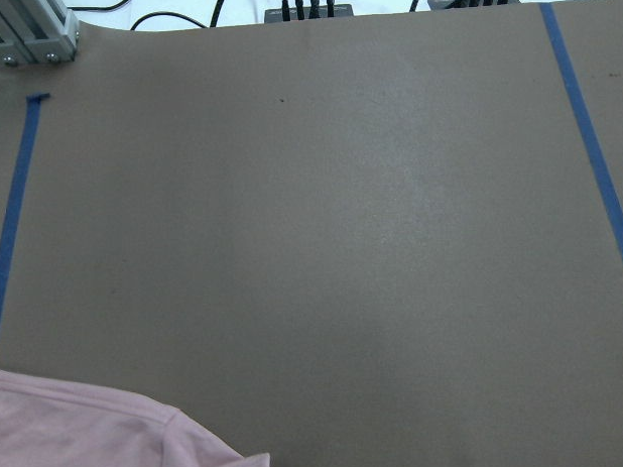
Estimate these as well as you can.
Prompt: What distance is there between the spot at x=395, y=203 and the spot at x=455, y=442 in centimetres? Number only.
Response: 14.7

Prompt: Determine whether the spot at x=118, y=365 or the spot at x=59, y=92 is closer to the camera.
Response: spot at x=118, y=365

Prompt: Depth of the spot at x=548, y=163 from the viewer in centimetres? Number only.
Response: 31.8

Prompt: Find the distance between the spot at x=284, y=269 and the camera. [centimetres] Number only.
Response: 29.5

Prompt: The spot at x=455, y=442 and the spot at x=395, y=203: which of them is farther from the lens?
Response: spot at x=395, y=203

